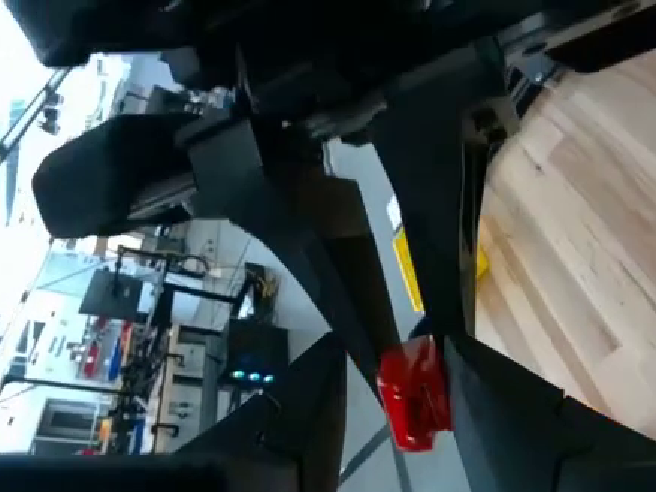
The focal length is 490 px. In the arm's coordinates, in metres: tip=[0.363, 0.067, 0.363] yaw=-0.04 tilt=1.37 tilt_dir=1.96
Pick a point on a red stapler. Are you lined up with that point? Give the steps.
Red stapler: at (414, 403)
Where the gripper would land if lowered straight down: (419, 360)
Offset right in the image: about -0.005 m
Offset up in the image: about -0.007 m
Image right, in the arm's axes = (cos(yaw), sin(yaw)) = (cos(-0.04), sin(-0.04)) = (0.999, -0.040)
Image up, in the arm's axes = (-sin(yaw), cos(yaw)) = (0.040, 0.999)
Move = offset right * image right + offset up * image up = -0.005 * (0.999, -0.040) + (-0.007) * (0.040, 0.999) = (-0.005, -0.007) m
Target = tip + move = (0.363, 0.067) + (-0.005, -0.007) = (0.358, 0.060) m
Length of the move = sqrt((-0.005)^2 + (-0.007)^2) = 0.009 m
Lined up (within 0.02 m)? 0.009 < 0.02, so yes
